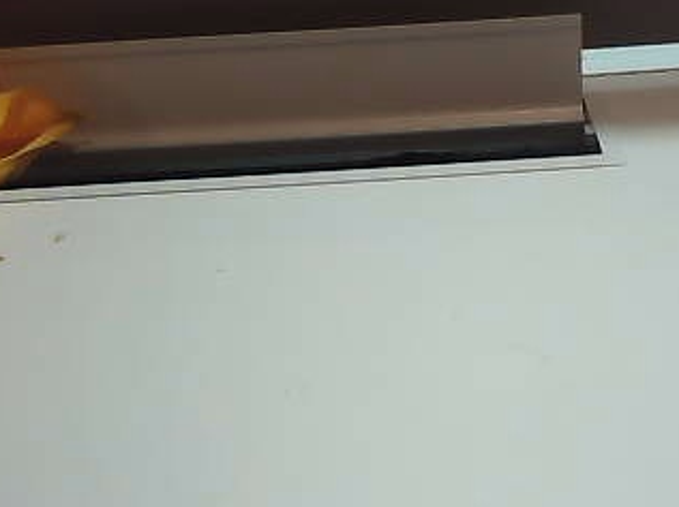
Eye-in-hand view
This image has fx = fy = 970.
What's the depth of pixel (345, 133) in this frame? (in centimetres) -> ~63.0 centimetres.
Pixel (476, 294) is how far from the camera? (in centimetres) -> ~43.1 centimetres.
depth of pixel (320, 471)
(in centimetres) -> ~33.7 centimetres.
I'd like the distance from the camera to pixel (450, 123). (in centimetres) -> ~62.7 centimetres.
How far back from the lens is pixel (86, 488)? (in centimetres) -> ~34.8 centimetres.
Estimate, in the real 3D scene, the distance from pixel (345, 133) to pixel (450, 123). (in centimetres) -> ~6.7 centimetres.
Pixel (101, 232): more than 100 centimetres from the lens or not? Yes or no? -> No.
